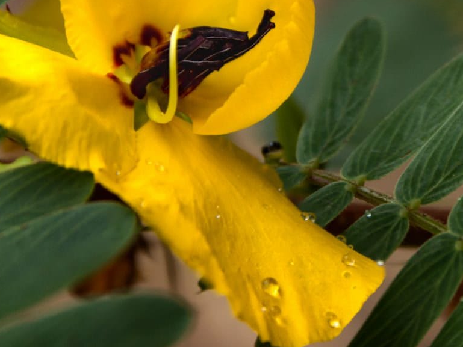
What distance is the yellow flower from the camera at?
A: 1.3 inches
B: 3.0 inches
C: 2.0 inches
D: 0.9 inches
B
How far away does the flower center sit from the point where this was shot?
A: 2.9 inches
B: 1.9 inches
A
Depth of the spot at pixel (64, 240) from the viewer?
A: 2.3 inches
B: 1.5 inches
A
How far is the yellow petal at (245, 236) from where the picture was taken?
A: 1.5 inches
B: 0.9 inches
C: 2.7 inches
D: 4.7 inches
C
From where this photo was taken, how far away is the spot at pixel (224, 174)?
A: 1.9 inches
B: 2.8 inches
B
